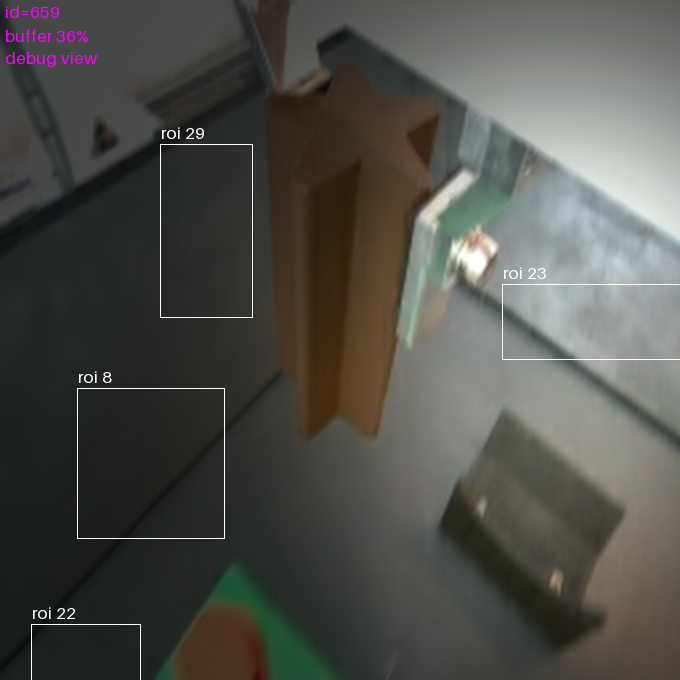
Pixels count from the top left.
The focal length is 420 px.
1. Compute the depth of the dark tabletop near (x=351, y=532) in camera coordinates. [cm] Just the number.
39.3
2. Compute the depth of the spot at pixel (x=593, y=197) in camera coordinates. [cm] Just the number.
46.7
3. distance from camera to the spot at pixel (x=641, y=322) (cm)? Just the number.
44.4
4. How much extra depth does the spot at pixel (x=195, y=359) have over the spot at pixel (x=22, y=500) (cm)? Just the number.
7.9
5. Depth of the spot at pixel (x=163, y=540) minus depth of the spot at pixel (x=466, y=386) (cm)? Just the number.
-8.0
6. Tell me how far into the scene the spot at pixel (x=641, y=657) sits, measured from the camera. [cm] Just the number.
34.2
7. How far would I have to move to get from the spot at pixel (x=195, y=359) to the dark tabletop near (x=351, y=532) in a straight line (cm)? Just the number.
20.2
